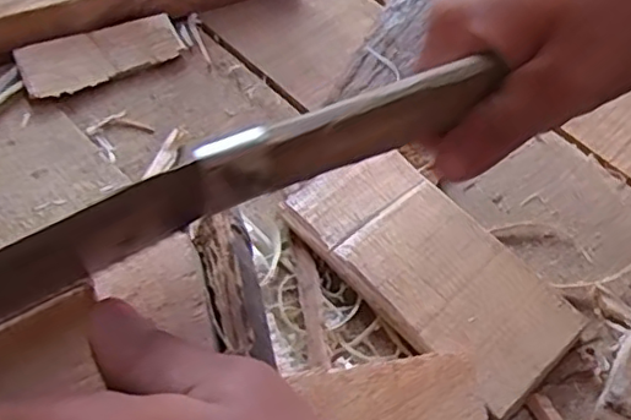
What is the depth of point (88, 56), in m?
0.366
